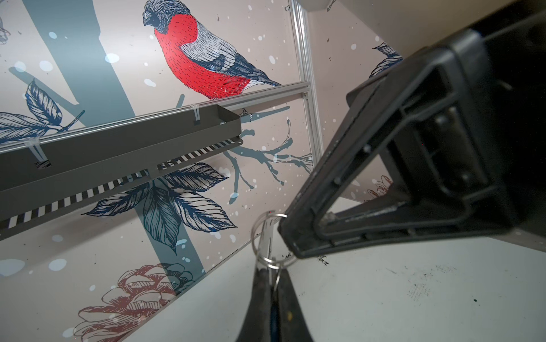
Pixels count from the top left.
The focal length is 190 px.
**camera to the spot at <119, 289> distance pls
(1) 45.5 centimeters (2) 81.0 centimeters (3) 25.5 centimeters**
1

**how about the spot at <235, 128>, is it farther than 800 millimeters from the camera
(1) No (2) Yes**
1

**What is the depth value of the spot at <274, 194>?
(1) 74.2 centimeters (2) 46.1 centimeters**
1

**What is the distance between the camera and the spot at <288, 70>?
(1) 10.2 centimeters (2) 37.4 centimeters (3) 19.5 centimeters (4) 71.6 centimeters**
4

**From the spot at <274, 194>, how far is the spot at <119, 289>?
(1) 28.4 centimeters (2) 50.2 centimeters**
2

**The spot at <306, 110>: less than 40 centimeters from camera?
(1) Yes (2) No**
2

